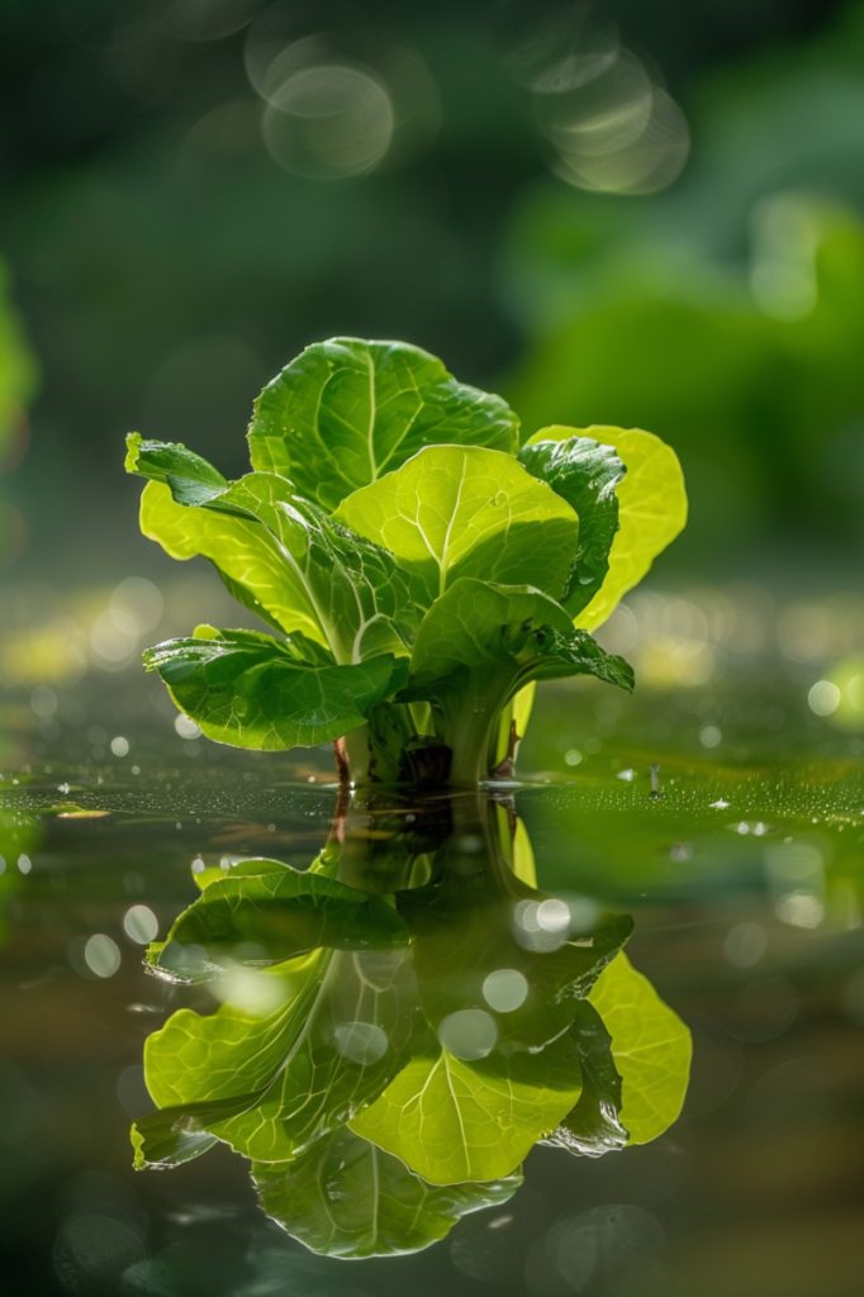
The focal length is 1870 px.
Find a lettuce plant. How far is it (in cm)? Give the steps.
Pixel: (402, 564)
Edge pixels: (146, 654), (683, 522)
Apparent size = √((683 - 146)² + (654 - 522)²) = 553 px
True size ≈ 16.5 cm
Depth = focal length × true size / apparent size = 1870 × 16.5 / 553 = 55.8 cm
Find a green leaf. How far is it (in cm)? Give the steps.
Pixel: (278, 552)
Edge pixels: (127, 456), (411, 639)
Apparent size = √((411 - 127)² + (639 - 456)²) = 338 px
True size ≈ 9.9 cm
Depth = focal length × true size / apparent size = 1870 × 9.9 / 338 = 54.8 cm
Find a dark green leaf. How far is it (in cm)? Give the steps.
Pixel: (366, 416)
Edge pixels: (250, 428), (503, 402)
Apparent size = √((503 - 250)² + (428 - 402)²) = 254 px
True size ≈ 7.9 cm
Depth = focal length × true size / apparent size = 1870 × 7.9 / 254 = 58.2 cm
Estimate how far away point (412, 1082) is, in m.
0.38
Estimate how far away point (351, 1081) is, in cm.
37.7
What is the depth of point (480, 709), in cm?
57.9
